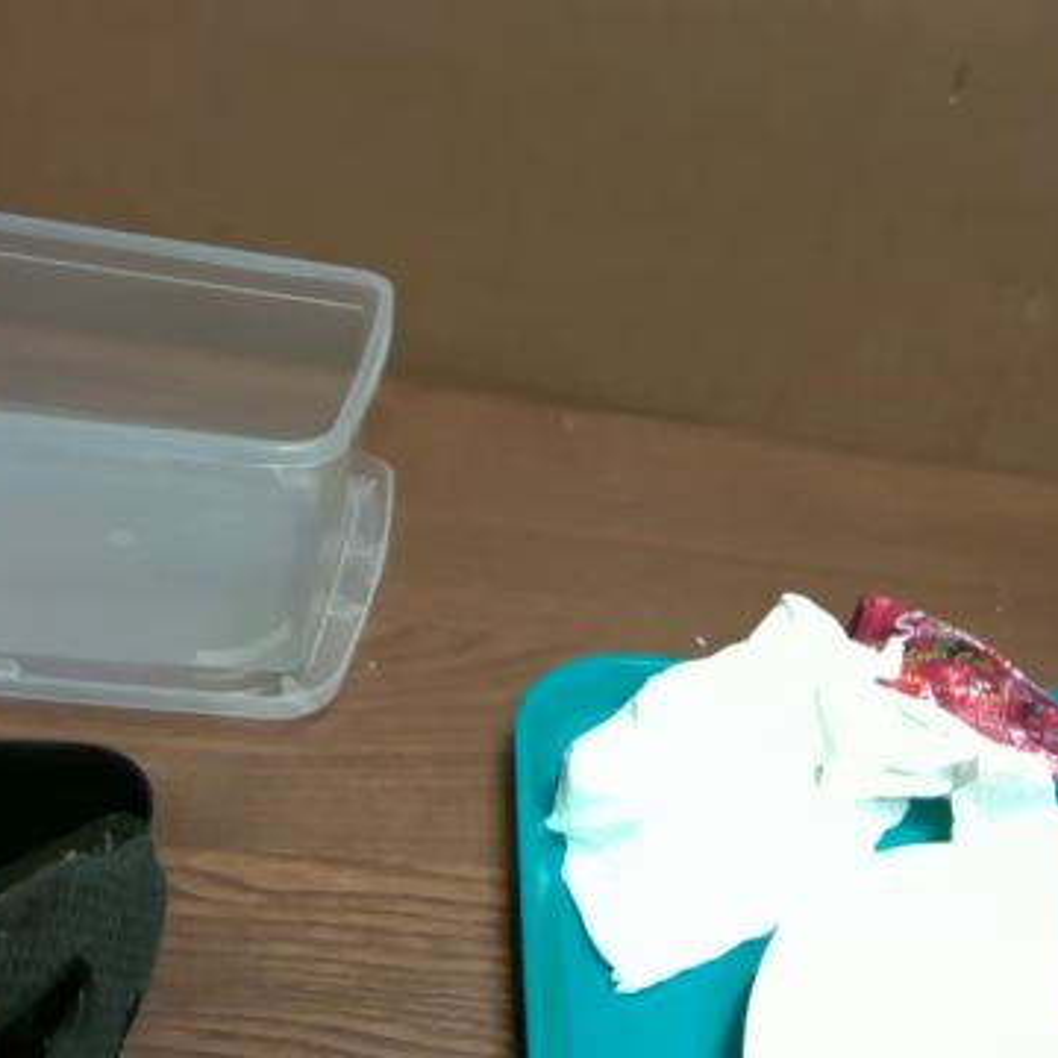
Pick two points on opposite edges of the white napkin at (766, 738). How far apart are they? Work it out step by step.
True size ≈ 8.7 cm
Endpoints: (726, 647), (829, 878)
Size in pixels = √((829 - 726)² + (878 - 647)²) = 253 px
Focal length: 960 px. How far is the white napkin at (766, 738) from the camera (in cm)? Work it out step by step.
Depth = focal length · true size / size in pixels = 960 · 8.7 / 253 = 33.0 cm
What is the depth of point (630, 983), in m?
0.266
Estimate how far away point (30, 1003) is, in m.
0.076
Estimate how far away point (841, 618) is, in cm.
46.0
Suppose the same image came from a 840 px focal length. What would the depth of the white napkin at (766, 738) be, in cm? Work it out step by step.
Depth = focal length · true size / size in pixels = 840 · 8.7 / 253 = 28.9 cm
